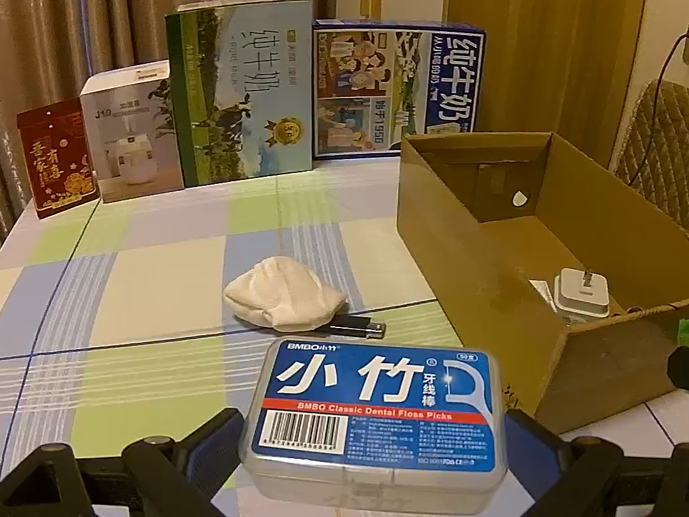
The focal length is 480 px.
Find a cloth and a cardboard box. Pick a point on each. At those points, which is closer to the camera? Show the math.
Cloth: pixel (281, 294), depth ≈ 44.3 cm
Cardboard box: pixel (125, 104), depth ≈ 56.1 cm
Compare the depths: 44.3 < 56.1
Answer: cloth
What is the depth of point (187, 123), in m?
0.61
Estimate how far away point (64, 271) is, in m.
0.51
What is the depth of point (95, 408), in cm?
37.1
